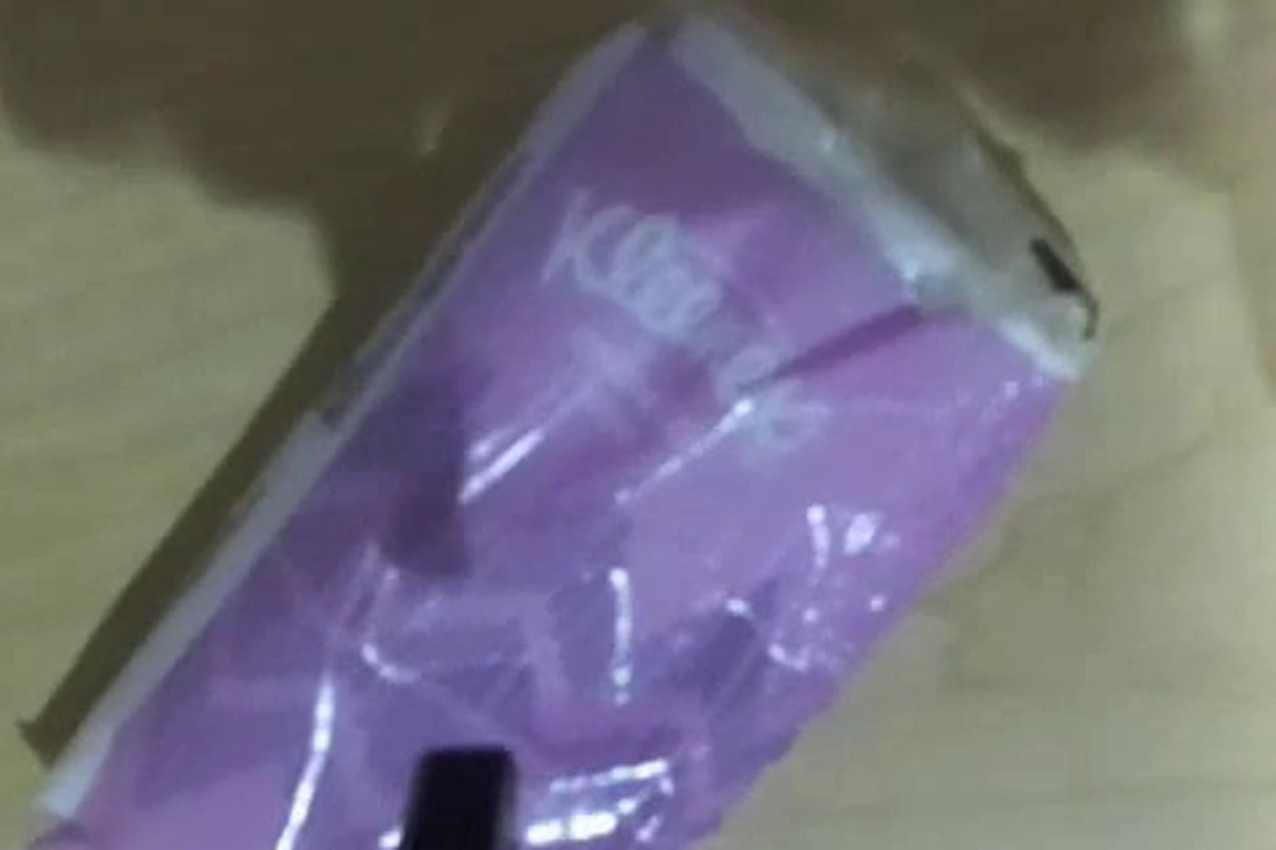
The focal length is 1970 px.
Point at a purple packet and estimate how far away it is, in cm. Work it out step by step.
Location: (601, 492)
Edges: (317, 333), (783, 749)
Size in the image = √((783 − 317)² + (749 − 333)²) = 625 px
Physical size ≈ 6.6 cm
Distance = focal length × physical size ÷ size in the image = 1970 × 6.6 ÷ 625 = 20.8 cm
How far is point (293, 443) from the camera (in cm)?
20.5
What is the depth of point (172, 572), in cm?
21.5
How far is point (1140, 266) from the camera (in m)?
0.205
